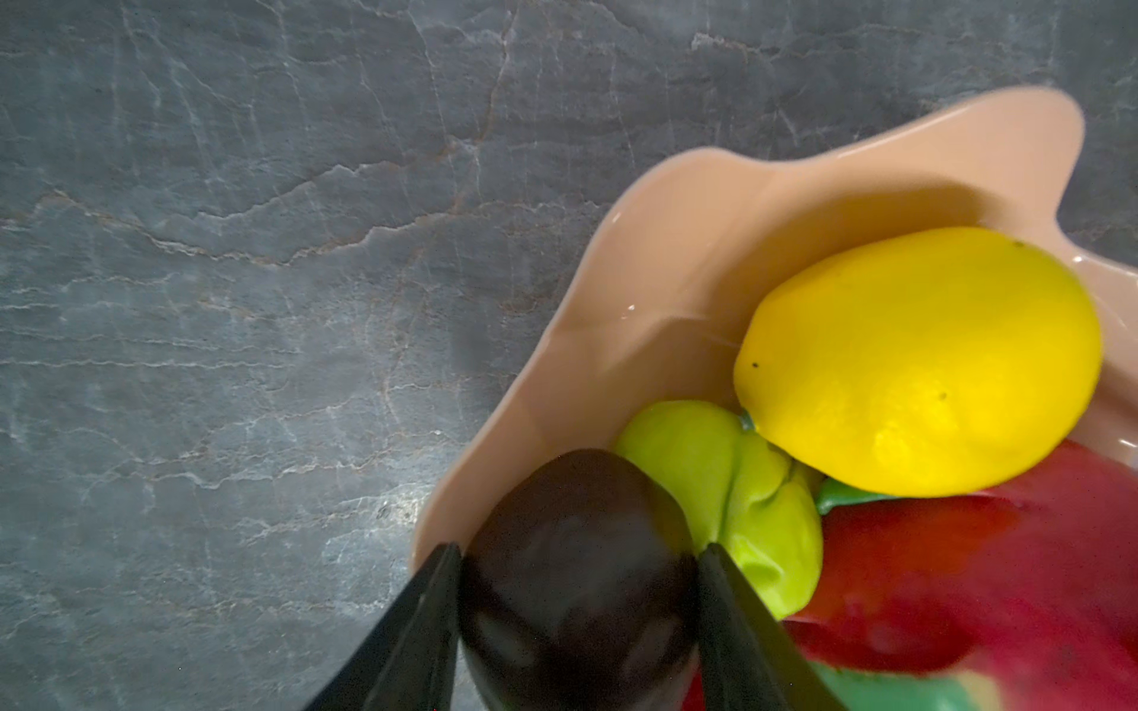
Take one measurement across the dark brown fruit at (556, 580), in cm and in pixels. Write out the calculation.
Physical size ≈ 5.1 cm
Endpoints: (462, 580), (695, 580)
Apparent size = 695 − 462 = 233 px
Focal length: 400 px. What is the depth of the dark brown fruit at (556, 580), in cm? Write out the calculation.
Distance = focal length × physical size ÷ apparent size = 400 × 5.1 ÷ 233 = 8.8 cm
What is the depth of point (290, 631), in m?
0.169
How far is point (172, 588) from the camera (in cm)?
16.0
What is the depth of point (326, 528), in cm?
16.3
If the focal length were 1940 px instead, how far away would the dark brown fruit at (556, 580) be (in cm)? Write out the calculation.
Distance = focal length × physical size ÷ apparent size = 1940 × 5.1 ÷ 233 = 42.5 cm
